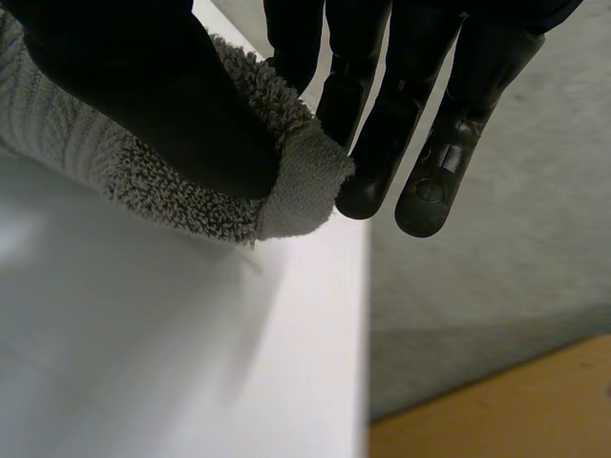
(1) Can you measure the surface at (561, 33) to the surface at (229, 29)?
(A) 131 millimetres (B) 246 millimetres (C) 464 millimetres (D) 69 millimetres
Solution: C
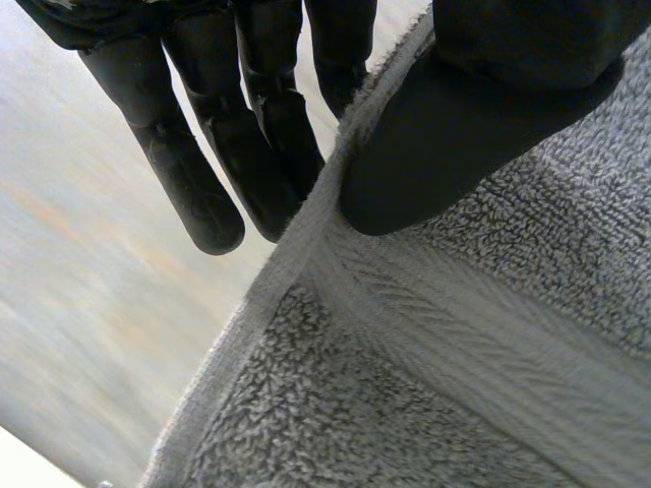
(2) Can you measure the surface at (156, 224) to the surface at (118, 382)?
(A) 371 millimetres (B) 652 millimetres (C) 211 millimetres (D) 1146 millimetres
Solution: C
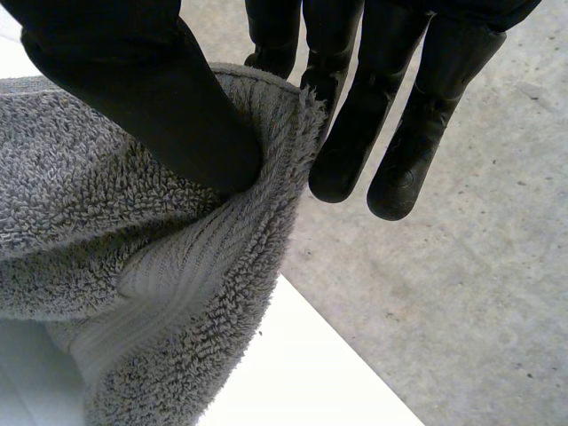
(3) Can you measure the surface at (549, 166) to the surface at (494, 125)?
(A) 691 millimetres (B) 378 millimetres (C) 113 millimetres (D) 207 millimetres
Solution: C
